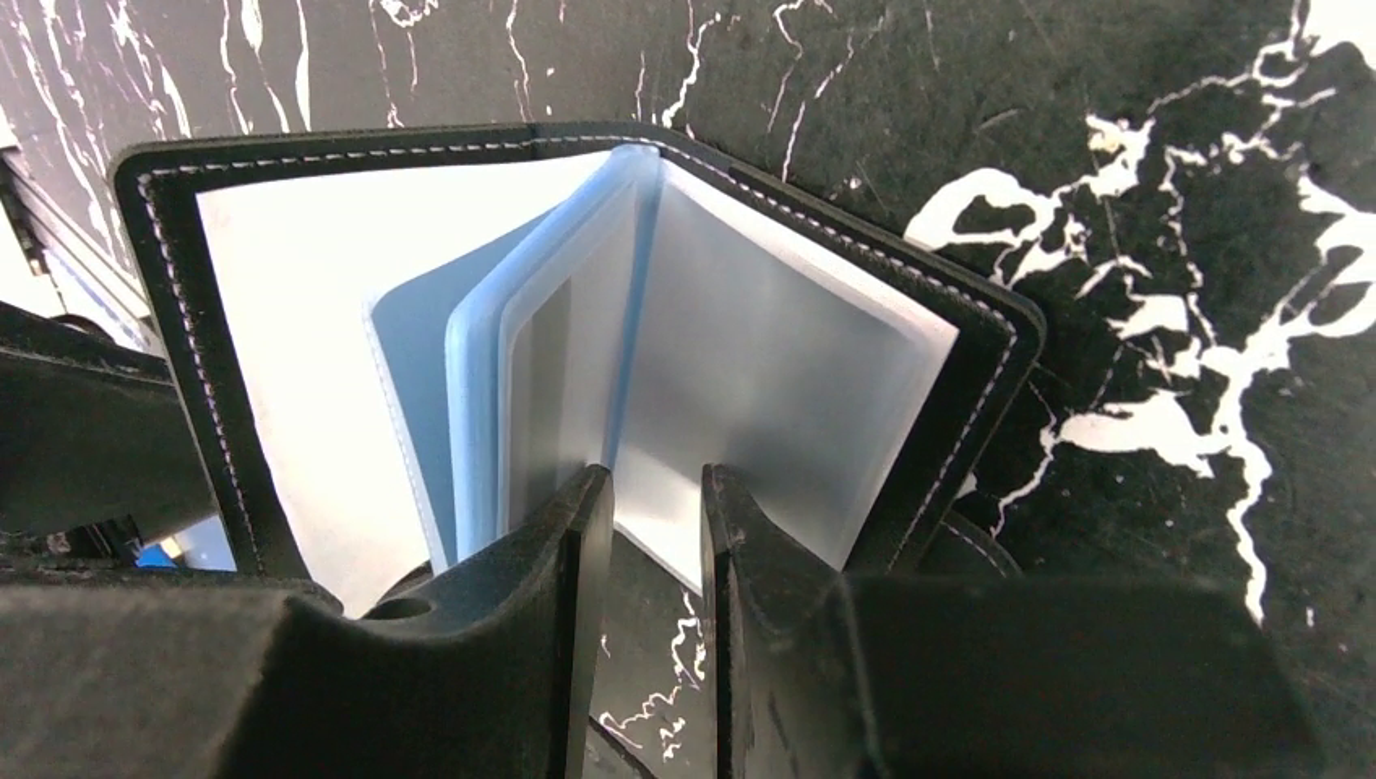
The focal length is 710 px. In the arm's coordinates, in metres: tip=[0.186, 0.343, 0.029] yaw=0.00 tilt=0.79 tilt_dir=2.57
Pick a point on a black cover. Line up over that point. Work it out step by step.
Black cover: pixel (164, 171)
Where the gripper would land: (681, 460)
Error right in the picture ≈ -0.034 m
Error up in the picture ≈ 0.068 m
Picture right, in the arm's axes = (cos(yaw), sin(yaw)) = (cos(0.00), sin(0.00)) = (1.000, 0.000)
Picture up, in the arm's axes = (-sin(yaw), cos(yaw)) = (0.000, 1.000)
Move = error right · picture right + error up · picture up = -0.034 · (1.000, 0.000) + 0.068 · (0.000, 1.000) = (-0.034, 0.068) m
Target = tip + move = (0.186, 0.343) + (-0.034, 0.068) = (0.152, 0.411) m
Length of the move = √((-0.034)² + 0.068²) = 0.076 m
Already lined up (within 0.02 m)? 0.076 ≥ 0.02, so no
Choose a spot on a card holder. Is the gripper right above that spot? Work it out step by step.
Card holder: pixel (503, 174)
Where the gripper would land: (681, 460)
Error right in the picture ≈ -0.016 m
Error up in the picture ≈ 0.063 m
Picture right, in the arm's axes = (cos(yaw), sin(yaw)) = (cos(0.00), sin(0.00)) = (1.000, 0.000)
Picture up, in the arm's axes = (-sin(yaw), cos(yaw)) = (0.000, 1.000)
Move = error right · picture right + error up · picture up = -0.016 · (1.000, 0.000) + 0.063 · (0.000, 1.000) = (-0.016, 0.063) m
Target = tip + move = (0.186, 0.343) + (-0.016, 0.063) = (0.170, 0.406) m
Length of the move = √((-0.016)² + 0.063²) = 0.065 m
Lined up (within 0.02 m)? 0.065 ≥ 0.02, so no
